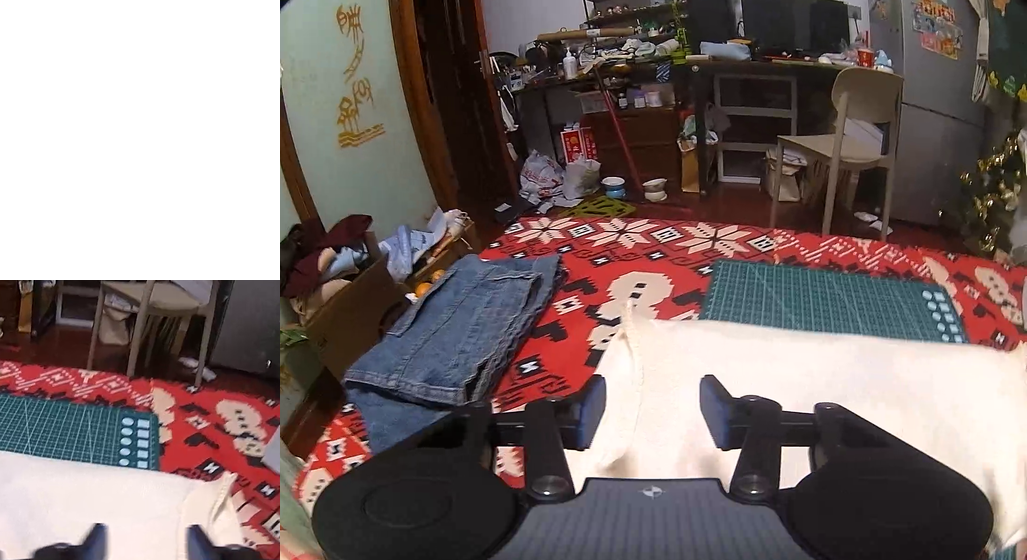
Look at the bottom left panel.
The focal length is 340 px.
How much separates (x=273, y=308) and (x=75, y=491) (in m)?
1.639

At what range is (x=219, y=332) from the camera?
169.2 cm

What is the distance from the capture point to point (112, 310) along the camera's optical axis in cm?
176.3

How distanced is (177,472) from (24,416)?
191 mm

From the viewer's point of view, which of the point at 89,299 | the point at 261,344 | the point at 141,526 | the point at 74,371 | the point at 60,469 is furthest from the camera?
the point at 89,299

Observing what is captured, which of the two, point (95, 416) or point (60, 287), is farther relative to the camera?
point (60, 287)

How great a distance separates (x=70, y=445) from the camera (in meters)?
0.359

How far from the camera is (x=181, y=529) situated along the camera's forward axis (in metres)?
0.271

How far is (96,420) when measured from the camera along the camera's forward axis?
402 millimetres

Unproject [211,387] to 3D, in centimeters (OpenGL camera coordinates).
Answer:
(35.3, 16.4, -163.2)

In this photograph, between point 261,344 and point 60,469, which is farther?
point 261,344

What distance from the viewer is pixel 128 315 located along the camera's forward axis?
1.803 m

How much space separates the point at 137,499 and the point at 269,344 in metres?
1.653

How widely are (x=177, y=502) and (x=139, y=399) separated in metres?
0.197

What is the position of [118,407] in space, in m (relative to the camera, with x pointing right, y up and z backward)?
(-0.028, 0.016, -0.436)

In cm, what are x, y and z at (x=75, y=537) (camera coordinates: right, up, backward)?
(-5.1, -9.2, -25.2)

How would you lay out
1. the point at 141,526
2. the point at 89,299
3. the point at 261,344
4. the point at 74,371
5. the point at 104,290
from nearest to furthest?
1. the point at 141,526
2. the point at 74,371
3. the point at 104,290
4. the point at 261,344
5. the point at 89,299

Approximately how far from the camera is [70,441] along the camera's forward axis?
1.191ft

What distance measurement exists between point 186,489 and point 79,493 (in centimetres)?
10.1

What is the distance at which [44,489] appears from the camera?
29.1 centimetres

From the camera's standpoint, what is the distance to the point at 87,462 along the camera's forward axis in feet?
1.074

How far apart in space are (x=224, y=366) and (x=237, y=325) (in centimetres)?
25.6

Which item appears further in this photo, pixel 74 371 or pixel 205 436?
pixel 74 371
